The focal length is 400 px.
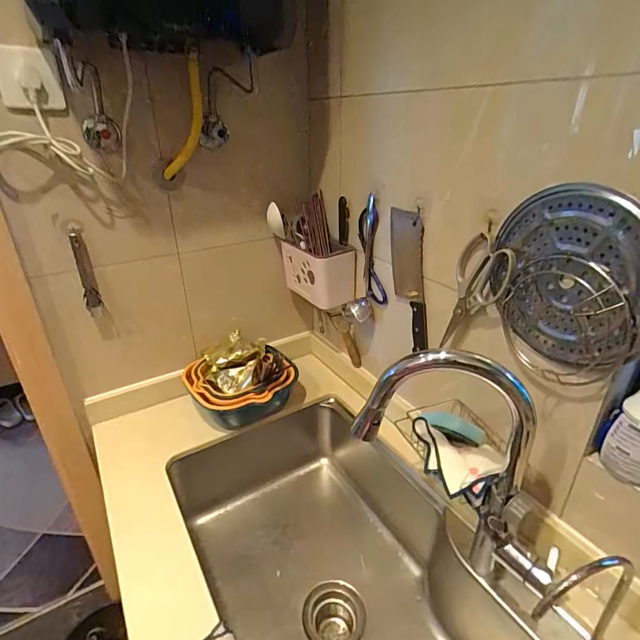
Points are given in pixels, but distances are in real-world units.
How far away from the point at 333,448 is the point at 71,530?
4.180 feet

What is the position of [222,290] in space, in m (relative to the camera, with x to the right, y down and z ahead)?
(-0.271, -0.083, 1.123)

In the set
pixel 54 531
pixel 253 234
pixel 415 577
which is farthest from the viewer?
pixel 54 531

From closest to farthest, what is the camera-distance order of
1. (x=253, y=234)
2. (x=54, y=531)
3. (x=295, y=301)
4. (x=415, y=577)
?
(x=415, y=577) < (x=253, y=234) < (x=295, y=301) < (x=54, y=531)

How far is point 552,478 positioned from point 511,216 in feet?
1.31

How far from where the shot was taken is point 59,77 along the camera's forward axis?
0.67 m

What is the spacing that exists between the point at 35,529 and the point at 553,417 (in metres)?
1.92

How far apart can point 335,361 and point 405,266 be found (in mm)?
390

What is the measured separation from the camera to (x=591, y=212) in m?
0.48

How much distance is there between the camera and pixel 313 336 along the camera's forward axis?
1146mm

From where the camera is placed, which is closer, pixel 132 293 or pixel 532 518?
pixel 532 518

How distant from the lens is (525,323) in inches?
23.13

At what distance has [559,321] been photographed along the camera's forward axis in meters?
0.54

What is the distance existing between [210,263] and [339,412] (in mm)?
518

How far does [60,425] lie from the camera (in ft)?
2.94

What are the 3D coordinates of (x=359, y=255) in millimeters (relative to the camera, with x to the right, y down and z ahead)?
(87, -144, 895)

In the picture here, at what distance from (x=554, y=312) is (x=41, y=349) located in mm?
937

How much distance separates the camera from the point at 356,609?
765 mm

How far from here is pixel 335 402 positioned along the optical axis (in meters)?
1.01

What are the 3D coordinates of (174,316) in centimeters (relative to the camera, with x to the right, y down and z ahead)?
(-35.0, -0.8, 97.2)

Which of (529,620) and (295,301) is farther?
(295,301)

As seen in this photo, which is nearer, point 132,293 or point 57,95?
point 57,95

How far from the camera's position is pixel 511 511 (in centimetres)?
54.7
